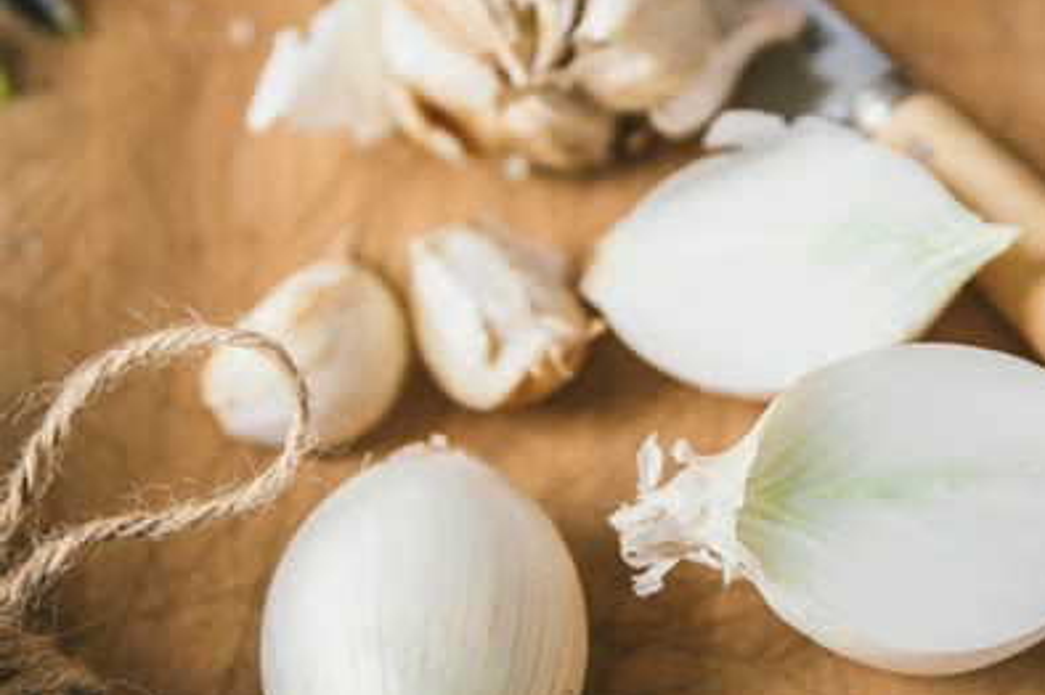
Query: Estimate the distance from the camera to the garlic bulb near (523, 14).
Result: approximately 43.7cm
